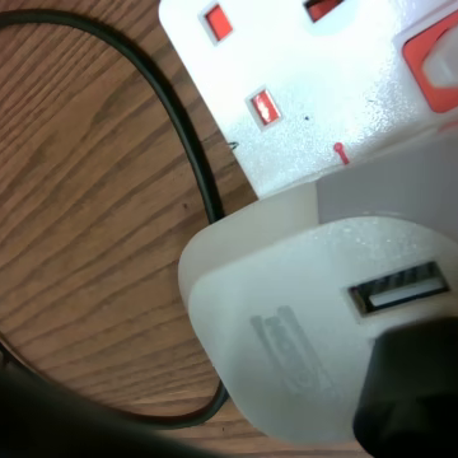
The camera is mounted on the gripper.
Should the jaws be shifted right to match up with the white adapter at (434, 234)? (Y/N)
Y.

